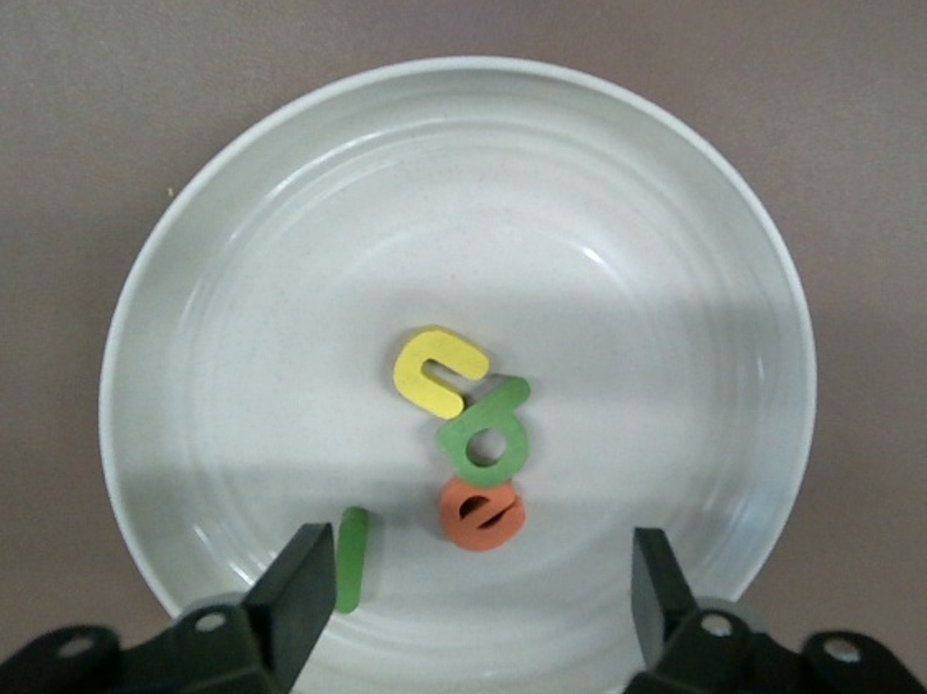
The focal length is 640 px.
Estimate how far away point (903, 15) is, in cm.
20.1
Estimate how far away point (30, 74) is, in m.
0.166
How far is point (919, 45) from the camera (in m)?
0.203
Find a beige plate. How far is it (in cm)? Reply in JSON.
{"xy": [412, 205], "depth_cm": 18.2}
